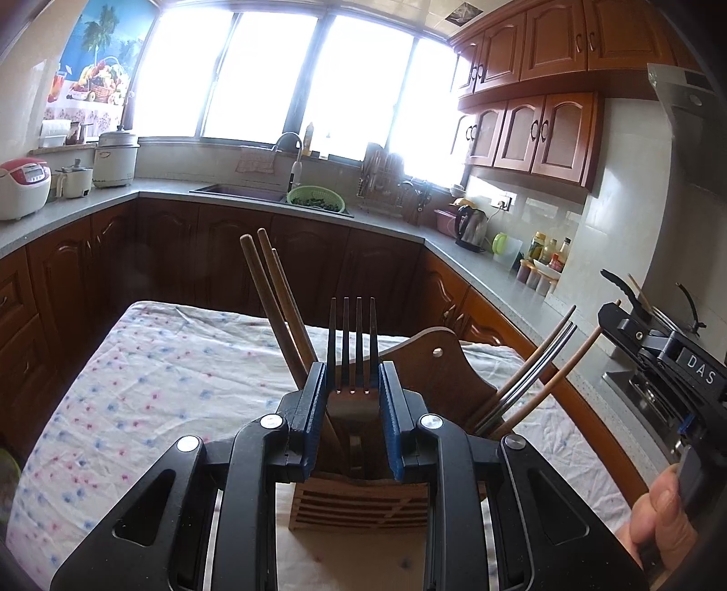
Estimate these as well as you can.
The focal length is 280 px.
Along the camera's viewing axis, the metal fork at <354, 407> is 12.2 cm out.
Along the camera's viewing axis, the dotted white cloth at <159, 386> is 26.4 cm out.
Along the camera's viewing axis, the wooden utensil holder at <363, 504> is 14.4 cm out.
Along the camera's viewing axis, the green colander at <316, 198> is 149.0 cm out.
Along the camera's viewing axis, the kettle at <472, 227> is 134.5 cm out.
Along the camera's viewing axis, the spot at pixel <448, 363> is 17.3 cm out.
